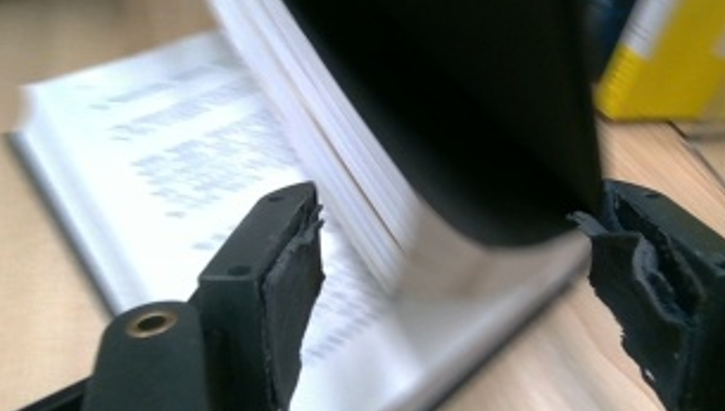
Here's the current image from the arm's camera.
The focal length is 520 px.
closest to cam between the point at (224,317) and the point at (153,122)?
Answer:
The point at (224,317).
The point at (177,326) and the point at (162,29): which of them is farther from the lens?
Answer:
The point at (162,29).
Quick check: how far is the point at (286,222) from the point at (224,317) (centimeters)?
Answer:
2.0 cm.
I'm wondering how far the point at (162,29) is from the point at (179,319). (in centimeters)
Answer:
28.2 cm.
